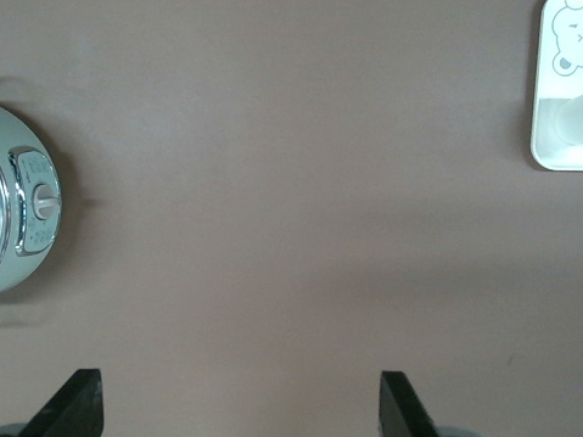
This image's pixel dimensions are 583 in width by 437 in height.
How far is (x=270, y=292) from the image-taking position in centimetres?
62.2

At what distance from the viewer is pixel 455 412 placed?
0.65m

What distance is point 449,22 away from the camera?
1.922 ft

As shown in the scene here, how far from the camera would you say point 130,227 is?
1.982ft

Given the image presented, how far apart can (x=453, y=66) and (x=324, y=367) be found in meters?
0.42

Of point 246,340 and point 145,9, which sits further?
point 246,340

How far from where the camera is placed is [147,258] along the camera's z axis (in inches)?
24.03

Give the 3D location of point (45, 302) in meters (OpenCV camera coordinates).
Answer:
(-0.328, 0.112, 0.613)

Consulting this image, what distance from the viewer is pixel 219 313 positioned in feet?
2.04

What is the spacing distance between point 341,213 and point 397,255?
0.09m

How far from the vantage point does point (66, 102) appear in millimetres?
581

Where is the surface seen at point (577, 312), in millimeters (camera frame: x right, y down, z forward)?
(379, 125, 639)

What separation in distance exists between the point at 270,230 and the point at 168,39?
0.27m

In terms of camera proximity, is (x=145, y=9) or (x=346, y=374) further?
(x=346, y=374)

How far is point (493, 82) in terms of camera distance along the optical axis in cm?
59.7

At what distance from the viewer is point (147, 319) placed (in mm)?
621

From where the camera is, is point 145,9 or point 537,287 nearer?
point 145,9

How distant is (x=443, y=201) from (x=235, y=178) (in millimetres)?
268

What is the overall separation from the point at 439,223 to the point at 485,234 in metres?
0.06

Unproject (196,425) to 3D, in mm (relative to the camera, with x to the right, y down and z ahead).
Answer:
(-131, 285, 643)

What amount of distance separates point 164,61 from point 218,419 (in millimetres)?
479
